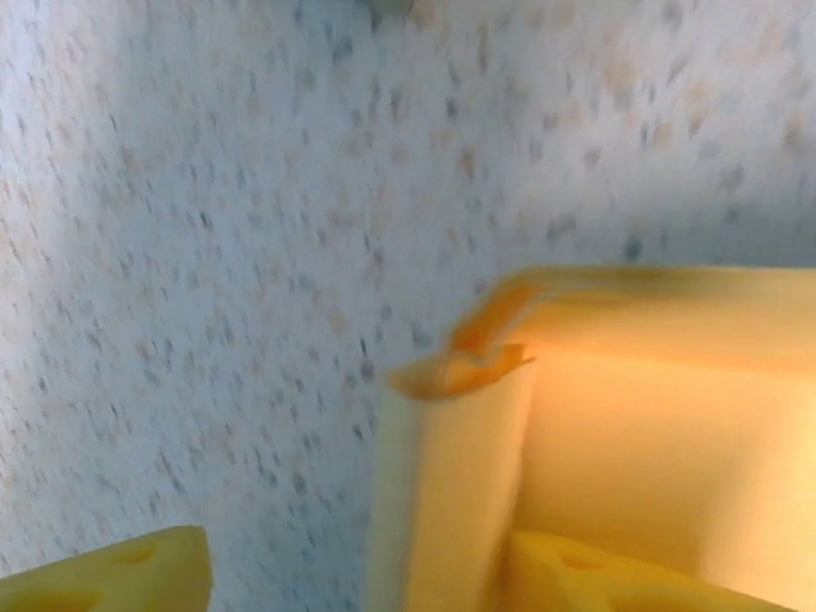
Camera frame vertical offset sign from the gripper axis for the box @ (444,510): Up
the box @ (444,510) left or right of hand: Right
